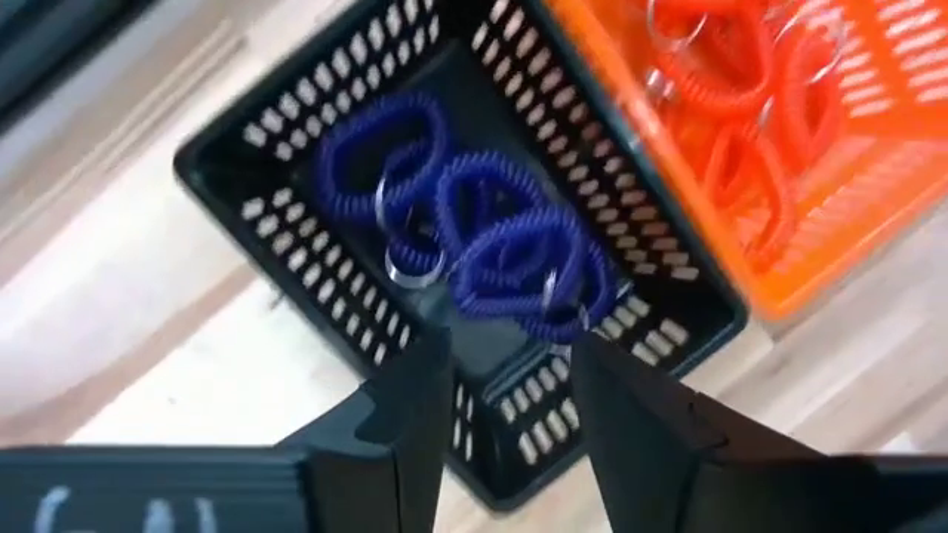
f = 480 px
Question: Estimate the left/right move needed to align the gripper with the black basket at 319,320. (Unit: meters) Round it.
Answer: left 0.06 meters

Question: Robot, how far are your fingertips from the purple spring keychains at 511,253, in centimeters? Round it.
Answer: about 7 centimeters

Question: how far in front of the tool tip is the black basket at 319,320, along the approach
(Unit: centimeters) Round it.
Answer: about 3 centimeters

